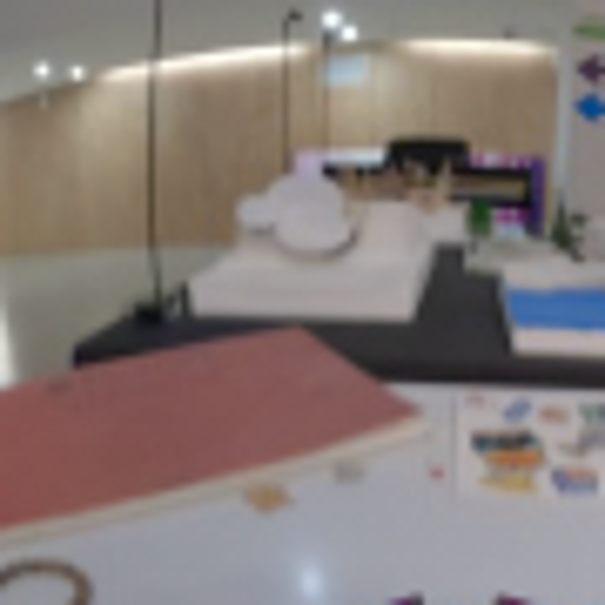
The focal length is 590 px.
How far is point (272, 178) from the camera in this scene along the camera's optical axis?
5616 mm

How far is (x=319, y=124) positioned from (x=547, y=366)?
509.3 cm

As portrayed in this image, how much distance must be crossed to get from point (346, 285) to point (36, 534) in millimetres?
591

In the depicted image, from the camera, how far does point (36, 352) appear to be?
3.518 meters

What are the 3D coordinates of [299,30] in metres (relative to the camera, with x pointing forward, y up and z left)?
(4.587, 2.280, 0.155)

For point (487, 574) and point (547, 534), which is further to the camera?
point (547, 534)

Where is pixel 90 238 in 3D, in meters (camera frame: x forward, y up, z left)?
(6.228, 0.745, 2.399)

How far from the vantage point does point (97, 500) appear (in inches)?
13.89

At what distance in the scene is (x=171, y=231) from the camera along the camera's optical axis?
5984 millimetres

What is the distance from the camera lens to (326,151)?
5.431 metres

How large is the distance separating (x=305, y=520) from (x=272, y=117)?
17.995 ft

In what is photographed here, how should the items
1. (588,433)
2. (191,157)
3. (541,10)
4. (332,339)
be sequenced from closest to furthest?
(588,433)
(332,339)
(541,10)
(191,157)

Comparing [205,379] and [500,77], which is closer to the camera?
[205,379]

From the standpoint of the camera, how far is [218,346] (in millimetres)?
626

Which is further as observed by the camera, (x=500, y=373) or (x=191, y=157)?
(x=191, y=157)

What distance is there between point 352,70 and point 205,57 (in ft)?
4.954

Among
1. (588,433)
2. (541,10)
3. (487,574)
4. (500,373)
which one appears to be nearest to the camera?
(487,574)

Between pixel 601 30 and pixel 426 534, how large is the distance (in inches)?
136.78

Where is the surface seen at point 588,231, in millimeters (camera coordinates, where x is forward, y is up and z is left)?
(1262, 181, -658)

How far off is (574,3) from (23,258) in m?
6.537

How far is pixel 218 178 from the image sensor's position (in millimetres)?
5742

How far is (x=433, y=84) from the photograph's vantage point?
16.506ft

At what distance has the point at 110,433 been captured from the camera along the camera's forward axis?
448mm
